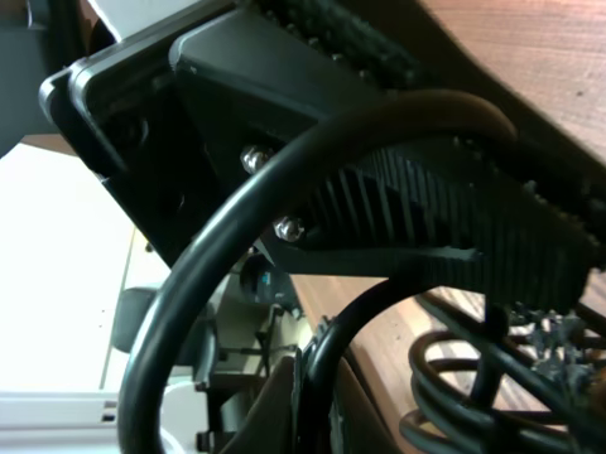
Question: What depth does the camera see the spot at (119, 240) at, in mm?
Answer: 2453

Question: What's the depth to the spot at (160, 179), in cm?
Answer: 9.3

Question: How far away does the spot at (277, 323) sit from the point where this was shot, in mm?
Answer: 2629

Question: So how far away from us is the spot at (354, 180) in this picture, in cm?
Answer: 8.2

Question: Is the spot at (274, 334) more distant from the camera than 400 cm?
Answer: No

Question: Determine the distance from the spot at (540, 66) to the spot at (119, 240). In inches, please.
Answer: 98.9

